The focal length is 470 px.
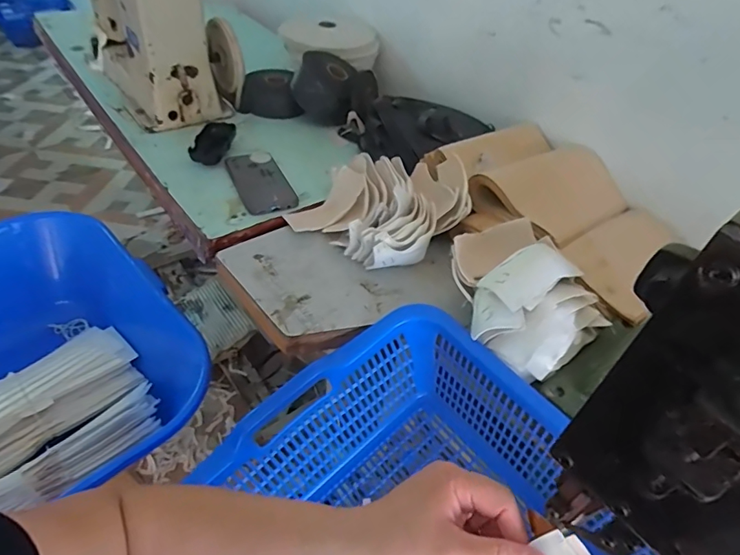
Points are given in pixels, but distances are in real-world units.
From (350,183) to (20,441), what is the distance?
57.9cm

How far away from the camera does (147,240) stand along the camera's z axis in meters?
1.658

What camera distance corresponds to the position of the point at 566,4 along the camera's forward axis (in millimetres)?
710

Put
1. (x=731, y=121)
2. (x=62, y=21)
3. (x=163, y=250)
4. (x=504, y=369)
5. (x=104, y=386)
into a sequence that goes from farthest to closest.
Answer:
(x=163, y=250) > (x=62, y=21) > (x=104, y=386) > (x=731, y=121) > (x=504, y=369)

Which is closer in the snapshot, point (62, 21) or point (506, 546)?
point (506, 546)

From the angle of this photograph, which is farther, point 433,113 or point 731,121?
point 433,113

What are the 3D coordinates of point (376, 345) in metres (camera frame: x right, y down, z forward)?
(0.008, 0.078, 0.548)

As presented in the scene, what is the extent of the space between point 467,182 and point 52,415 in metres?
0.678

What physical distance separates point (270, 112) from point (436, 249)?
473 millimetres

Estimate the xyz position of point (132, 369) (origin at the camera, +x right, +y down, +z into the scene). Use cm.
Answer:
(-37.4, 14.4, 74.7)

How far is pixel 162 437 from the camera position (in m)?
0.566

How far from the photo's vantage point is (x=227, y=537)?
32.9 centimetres

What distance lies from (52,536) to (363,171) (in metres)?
0.536

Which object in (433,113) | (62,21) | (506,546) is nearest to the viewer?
(506,546)

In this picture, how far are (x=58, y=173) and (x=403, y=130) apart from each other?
1.653 m

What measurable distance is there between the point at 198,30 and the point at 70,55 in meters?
0.465

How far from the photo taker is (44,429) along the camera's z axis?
66.6cm

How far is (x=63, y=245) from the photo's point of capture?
0.835 metres

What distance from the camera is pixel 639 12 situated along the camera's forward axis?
0.635 metres

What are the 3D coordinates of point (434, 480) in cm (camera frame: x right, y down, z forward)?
(4.1, 13.1, 30.4)

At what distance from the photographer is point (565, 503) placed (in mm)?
258

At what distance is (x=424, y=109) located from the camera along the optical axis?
2.725 ft

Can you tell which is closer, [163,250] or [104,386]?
[104,386]
